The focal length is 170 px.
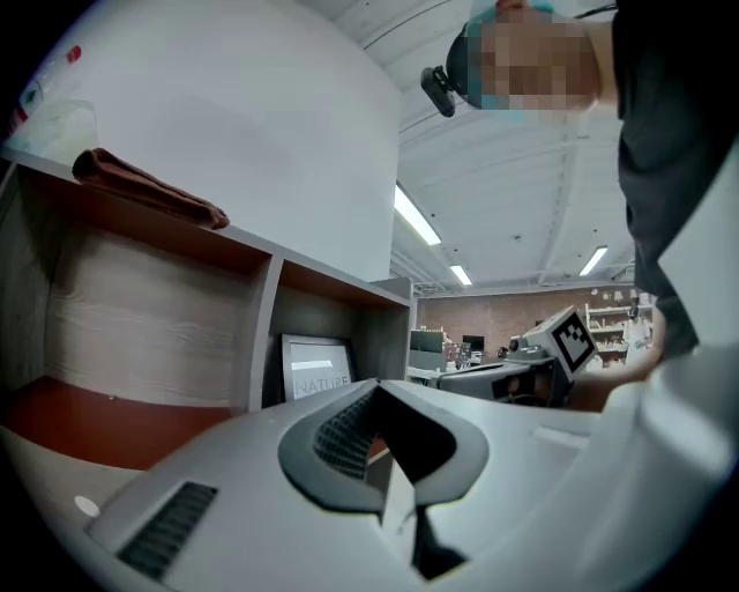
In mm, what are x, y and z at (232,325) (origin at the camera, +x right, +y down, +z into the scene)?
(-202, 43, 212)

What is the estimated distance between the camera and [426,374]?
2.149 m

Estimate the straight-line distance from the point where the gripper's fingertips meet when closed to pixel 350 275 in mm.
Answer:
139

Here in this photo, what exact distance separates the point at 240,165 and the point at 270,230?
13.3 centimetres

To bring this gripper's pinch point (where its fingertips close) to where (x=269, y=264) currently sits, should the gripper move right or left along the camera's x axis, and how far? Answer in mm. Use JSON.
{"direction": "left", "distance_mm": 102}

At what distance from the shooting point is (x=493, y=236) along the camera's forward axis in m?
2.478

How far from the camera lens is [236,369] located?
0.176m

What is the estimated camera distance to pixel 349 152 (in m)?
0.420

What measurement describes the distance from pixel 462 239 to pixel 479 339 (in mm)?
2914

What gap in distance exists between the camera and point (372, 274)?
1.524ft

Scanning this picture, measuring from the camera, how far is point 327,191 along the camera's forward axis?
0.362 meters

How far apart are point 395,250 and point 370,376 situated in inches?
127.00

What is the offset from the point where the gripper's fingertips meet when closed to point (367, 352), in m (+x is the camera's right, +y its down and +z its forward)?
(-0.017, 0.071, 0.261)

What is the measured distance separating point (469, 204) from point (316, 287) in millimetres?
2480

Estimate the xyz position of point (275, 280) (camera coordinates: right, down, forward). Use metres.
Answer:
(-0.089, -0.014, 0.148)

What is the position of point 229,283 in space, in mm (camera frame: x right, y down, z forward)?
(-208, -17, 213)

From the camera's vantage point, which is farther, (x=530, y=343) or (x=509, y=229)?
(x=509, y=229)

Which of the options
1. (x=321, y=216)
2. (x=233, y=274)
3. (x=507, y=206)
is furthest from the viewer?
(x=507, y=206)

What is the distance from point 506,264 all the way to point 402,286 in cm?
412.6

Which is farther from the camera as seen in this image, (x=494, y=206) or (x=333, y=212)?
(x=494, y=206)

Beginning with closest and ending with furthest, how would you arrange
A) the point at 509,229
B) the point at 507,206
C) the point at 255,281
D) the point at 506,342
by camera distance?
the point at 255,281, the point at 507,206, the point at 509,229, the point at 506,342

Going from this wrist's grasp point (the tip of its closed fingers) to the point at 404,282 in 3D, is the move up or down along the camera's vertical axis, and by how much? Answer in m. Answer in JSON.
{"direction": "up", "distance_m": 0.080}

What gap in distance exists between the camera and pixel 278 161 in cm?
27.1

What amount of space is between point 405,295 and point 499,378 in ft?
0.726

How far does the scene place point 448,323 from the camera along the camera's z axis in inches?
193.45

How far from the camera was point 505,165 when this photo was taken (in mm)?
1294

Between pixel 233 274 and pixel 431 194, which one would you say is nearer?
pixel 233 274
